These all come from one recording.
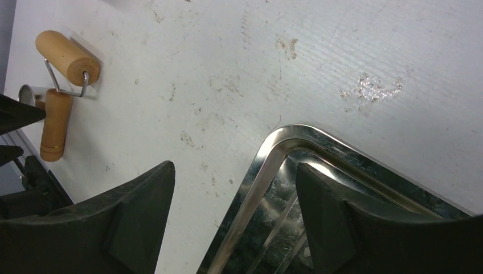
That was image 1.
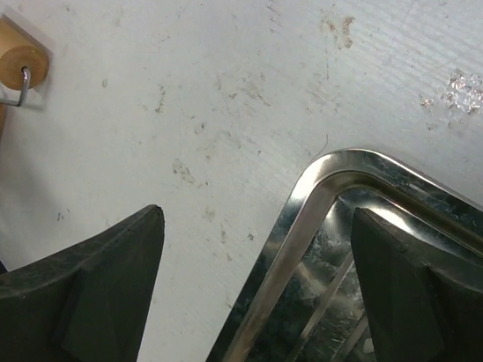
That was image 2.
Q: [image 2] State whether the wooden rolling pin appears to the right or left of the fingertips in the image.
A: Left.
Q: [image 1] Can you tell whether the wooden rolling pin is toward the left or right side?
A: Left.
